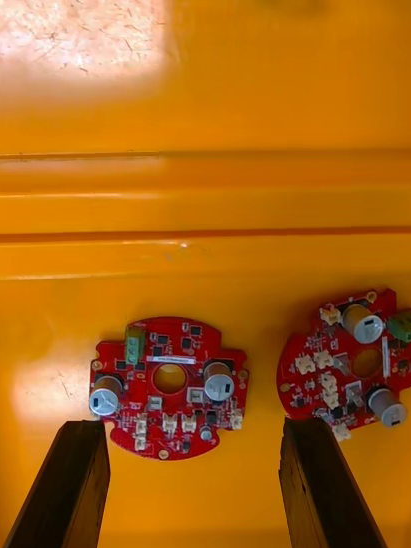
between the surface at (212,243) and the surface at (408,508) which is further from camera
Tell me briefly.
The surface at (408,508) is further.
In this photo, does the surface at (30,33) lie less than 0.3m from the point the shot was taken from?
yes
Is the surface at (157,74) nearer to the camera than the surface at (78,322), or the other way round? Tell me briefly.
It looks like the surface at (157,74) is nearer.
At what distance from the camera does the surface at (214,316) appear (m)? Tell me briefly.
I'd estimate 0.225m.
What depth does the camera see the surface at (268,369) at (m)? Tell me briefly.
Close to 0.240m.
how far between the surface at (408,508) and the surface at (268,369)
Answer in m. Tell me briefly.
Around 0.165m, point to point.
